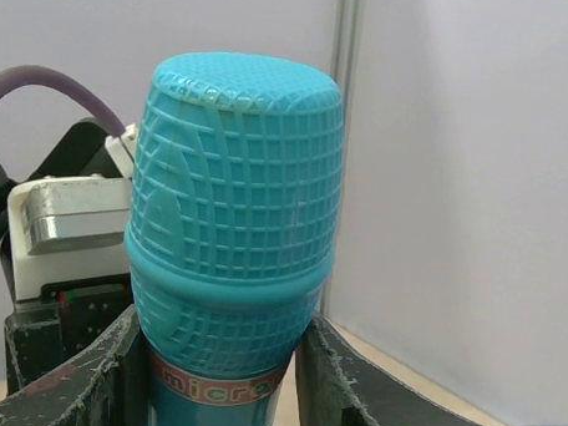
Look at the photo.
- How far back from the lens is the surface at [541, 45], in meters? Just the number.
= 0.670
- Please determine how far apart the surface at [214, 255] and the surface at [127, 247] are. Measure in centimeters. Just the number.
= 2.2
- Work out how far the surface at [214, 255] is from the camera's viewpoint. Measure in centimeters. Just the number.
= 9.6
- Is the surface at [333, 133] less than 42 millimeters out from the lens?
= No
